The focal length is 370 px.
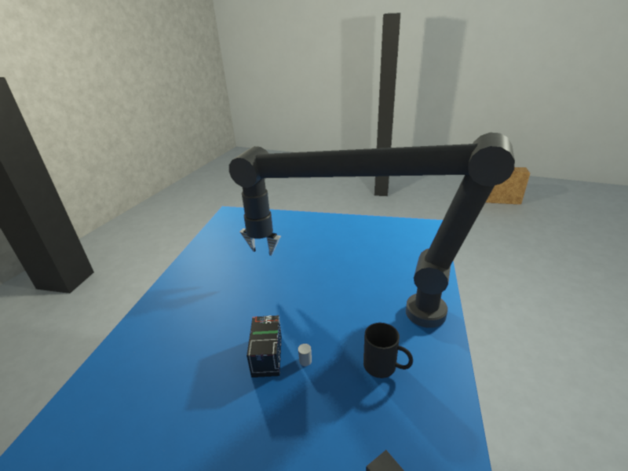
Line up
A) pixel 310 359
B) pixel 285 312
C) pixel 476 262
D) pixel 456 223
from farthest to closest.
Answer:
pixel 476 262 → pixel 285 312 → pixel 310 359 → pixel 456 223

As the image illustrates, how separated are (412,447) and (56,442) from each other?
70.0 centimetres

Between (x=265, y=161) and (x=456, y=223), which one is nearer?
(x=456, y=223)

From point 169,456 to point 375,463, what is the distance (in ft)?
1.274

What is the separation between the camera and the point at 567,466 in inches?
56.82

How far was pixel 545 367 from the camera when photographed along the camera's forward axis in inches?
71.96

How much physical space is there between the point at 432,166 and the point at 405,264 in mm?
491

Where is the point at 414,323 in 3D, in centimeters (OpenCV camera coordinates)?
(26.0, 22.7, 95.0)

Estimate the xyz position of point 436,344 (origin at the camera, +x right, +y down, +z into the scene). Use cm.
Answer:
(29.8, 26.6, 89.5)

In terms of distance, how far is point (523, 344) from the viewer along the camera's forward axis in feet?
6.419

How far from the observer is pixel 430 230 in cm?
133.5

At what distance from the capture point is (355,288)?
1.082 meters

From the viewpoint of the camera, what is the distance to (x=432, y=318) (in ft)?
3.024

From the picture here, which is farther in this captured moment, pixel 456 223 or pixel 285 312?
pixel 285 312

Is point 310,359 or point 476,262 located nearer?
point 310,359

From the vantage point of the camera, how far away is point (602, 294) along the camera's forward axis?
2.247 meters

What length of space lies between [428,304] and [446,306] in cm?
6.5

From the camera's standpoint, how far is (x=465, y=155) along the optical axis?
712 mm

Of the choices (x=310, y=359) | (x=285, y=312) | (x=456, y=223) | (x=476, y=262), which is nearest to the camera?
(x=456, y=223)

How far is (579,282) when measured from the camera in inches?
92.39

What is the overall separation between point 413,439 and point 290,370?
296mm

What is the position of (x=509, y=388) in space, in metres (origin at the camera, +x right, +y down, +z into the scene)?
(0.931, 0.725, 1.742)

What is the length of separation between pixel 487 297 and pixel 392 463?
190.0 cm
